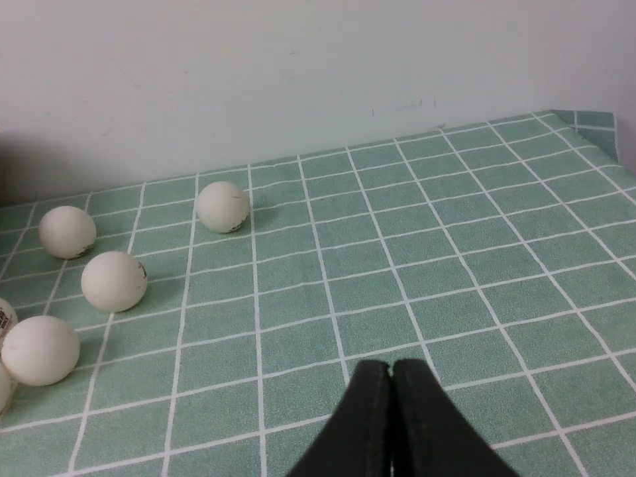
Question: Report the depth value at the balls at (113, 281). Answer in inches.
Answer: 15.9 inches

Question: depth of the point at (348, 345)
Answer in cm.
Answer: 35.8 centimetres

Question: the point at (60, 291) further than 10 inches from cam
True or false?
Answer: true

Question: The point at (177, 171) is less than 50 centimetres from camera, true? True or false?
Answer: false

